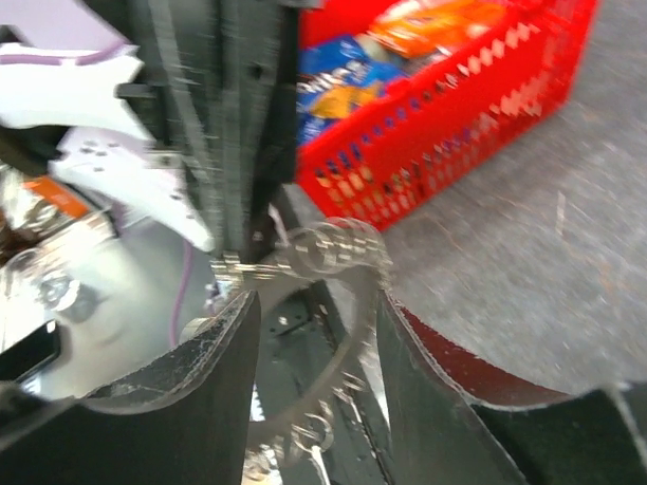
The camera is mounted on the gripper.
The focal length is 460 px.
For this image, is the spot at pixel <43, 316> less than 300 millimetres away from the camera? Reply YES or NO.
NO.
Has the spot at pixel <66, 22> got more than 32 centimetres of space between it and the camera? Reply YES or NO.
YES.
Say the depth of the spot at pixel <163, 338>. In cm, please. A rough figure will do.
69 centimetres.
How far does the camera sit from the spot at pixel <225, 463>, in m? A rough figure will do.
0.10 metres.
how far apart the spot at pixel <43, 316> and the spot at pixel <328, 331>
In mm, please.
546 millimetres.
